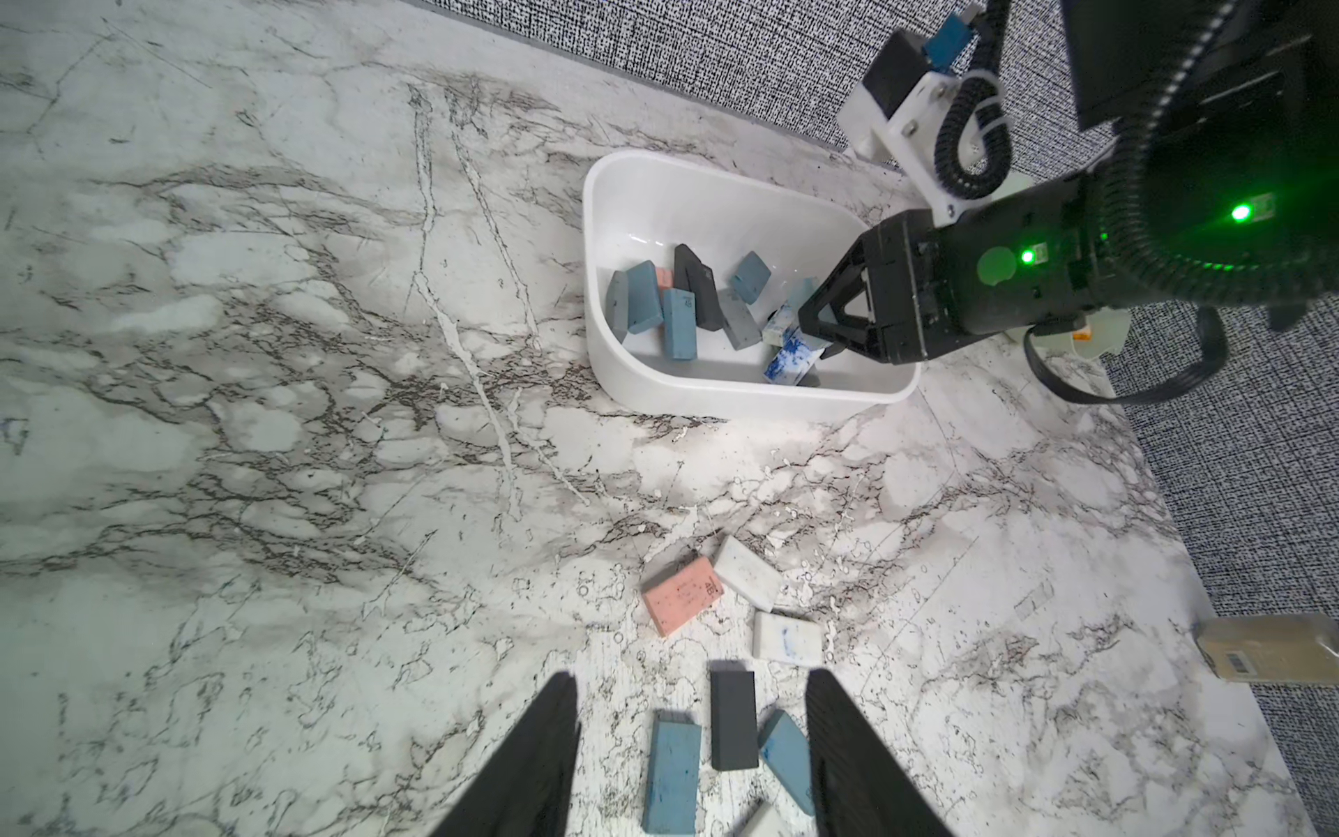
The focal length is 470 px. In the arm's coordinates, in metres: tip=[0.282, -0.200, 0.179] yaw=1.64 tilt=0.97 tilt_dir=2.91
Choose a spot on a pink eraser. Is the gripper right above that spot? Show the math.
Pink eraser: at (685, 594)
Spot straight below the gripper: (550, 673)
Error right in the picture ≈ 0.070 m
Error up in the picture ≈ 0.037 m
Picture right, in the arm's axes = (cos(yaw), sin(yaw)) = (cos(1.64), sin(1.64)) = (-0.069, 0.998)
Picture up, in the arm's axes = (-sin(yaw), cos(yaw)) = (-0.998, -0.069)
Move = error right * picture right + error up * picture up = 0.070 * (-0.069, 0.998) + 0.037 * (-0.998, -0.069) = (-0.042, 0.067) m
New position = tip + move = (0.282, -0.200) + (-0.042, 0.067) = (0.240, -0.133) m
Distance to move = sqrt((-0.042)^2 + 0.067^2) = 0.079 m
Lined up (within 0.02 m)? 0.079 >= 0.02, so no
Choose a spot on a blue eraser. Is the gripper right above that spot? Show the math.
Blue eraser: at (676, 739)
Spot straight below the gripper: (550, 673)
Error right in the picture ≈ 0.065 m
Error up in the picture ≈ -0.029 m
Picture right, in the arm's axes = (cos(yaw), sin(yaw)) = (cos(1.64), sin(1.64)) = (-0.069, 0.998)
Picture up, in the arm's axes = (-sin(yaw), cos(yaw)) = (-0.998, -0.069)
Move = error right * picture right + error up * picture up = 0.065 * (-0.069, 0.998) + (-0.029) * (-0.998, -0.069) = (0.024, 0.067) m
New position = tip + move = (0.282, -0.200) + (0.024, 0.067) = (0.306, -0.133) m
Distance to move = sqrt(0.024^2 + 0.067^2) = 0.071 m
Lined up (within 0.02 m)? 0.071 >= 0.02, so no
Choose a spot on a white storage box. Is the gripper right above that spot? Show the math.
White storage box: at (657, 201)
Spot straight below the gripper: (550, 673)
Error right in the picture ≈ 0.034 m
Error up in the picture ≈ 0.277 m
Picture right, in the arm's axes = (cos(yaw), sin(yaw)) = (cos(1.64), sin(1.64)) = (-0.069, 0.998)
Picture up, in the arm's axes = (-sin(yaw), cos(yaw)) = (-0.998, -0.069)
Move = error right * picture right + error up * picture up = 0.034 * (-0.069, 0.998) + 0.277 * (-0.998, -0.069) = (-0.279, 0.015) m
New position = tip + move = (0.282, -0.200) + (-0.279, 0.015) = (0.003, -0.185) m
Distance to move = sqrt((-0.279)^2 + 0.015^2) = 0.279 m
Lined up (within 0.02 m)? 0.279 >= 0.02, so no
